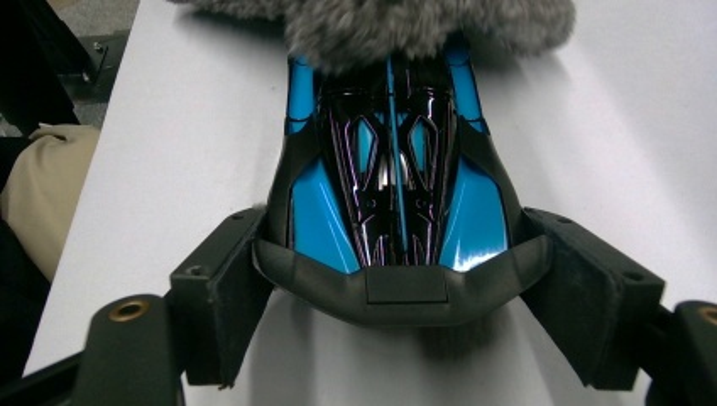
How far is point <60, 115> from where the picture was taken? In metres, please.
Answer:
I'd say 0.393 metres.
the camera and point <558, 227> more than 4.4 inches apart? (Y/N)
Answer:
N.
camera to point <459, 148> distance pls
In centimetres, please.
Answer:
Looks like 8.9 centimetres.
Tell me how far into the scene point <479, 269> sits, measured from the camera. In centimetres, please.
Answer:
Maybe 7.0 centimetres.
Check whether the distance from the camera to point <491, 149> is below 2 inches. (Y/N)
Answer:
N.
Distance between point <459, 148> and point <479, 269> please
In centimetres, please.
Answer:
Roughly 3.2 centimetres.
